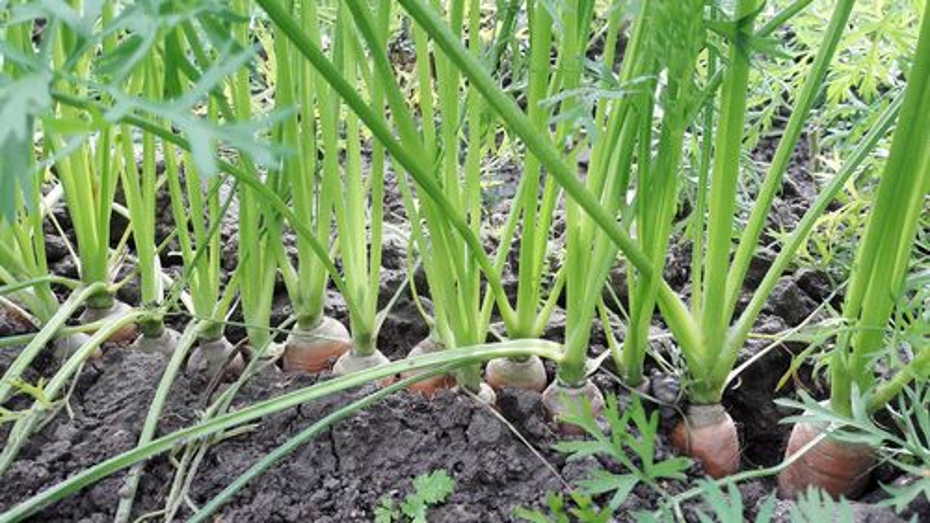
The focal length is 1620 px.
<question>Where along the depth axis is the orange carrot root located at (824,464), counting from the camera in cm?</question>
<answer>Around 73.2 centimetres.</answer>
